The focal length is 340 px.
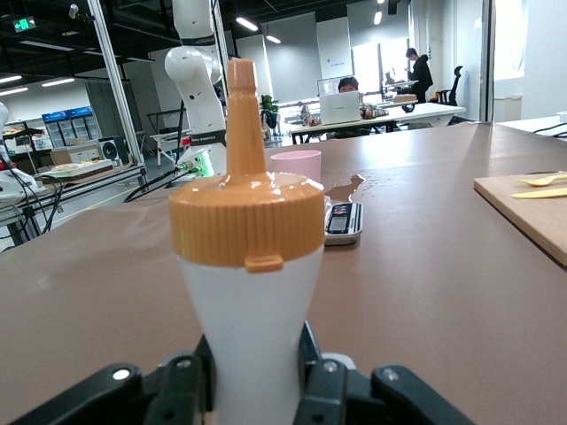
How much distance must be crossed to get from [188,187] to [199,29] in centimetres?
106.0

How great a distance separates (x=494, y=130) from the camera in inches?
48.90

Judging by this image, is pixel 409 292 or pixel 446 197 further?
pixel 446 197

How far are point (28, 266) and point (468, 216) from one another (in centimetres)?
70.3

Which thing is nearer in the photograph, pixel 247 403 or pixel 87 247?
pixel 247 403

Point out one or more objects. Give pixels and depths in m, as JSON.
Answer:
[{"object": "bottle", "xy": [248, 217], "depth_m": 0.097}]

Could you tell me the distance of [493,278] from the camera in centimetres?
34.3

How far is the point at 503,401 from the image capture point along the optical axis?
21.2 cm

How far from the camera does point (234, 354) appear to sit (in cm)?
11.6

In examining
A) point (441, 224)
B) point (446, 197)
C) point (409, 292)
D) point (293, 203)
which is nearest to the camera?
point (293, 203)

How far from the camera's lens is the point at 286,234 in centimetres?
10.0

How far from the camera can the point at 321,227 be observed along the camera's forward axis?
4.41 inches

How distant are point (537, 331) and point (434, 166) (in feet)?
2.112

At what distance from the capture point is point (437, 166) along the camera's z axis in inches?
33.26

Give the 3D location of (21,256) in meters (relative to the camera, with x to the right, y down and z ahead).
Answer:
(-0.482, 0.077, 0.619)

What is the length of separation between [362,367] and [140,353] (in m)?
0.197

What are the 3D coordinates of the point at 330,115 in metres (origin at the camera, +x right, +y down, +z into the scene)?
(0.367, -0.802, 2.787)

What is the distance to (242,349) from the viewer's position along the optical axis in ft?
0.376
